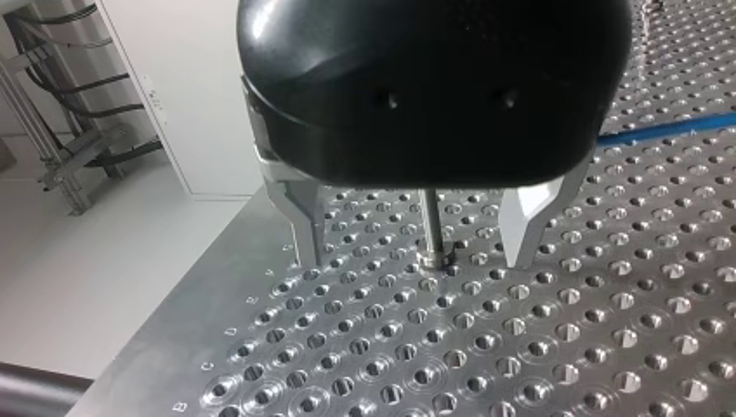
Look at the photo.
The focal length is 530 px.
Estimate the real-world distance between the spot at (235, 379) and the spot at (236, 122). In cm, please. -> ~142.4 cm.
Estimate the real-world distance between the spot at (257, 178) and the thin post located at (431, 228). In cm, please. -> ~149.2 cm.
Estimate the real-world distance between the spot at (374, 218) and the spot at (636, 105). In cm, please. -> ~19.2 cm.
